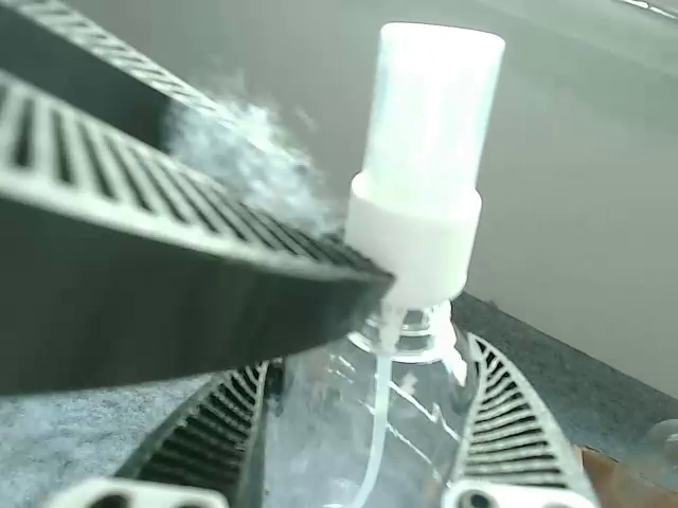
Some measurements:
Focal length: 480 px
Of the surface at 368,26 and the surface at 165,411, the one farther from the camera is the surface at 368,26.
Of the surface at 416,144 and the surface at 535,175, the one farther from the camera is the surface at 535,175.
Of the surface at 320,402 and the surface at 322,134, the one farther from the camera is the surface at 322,134.
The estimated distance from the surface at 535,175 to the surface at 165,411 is 34.4 centimeters.
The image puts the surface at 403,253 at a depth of 8.1 centimeters.
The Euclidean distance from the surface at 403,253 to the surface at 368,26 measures 40.9 centimeters.
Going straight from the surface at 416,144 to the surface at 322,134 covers 43.4 centimeters.
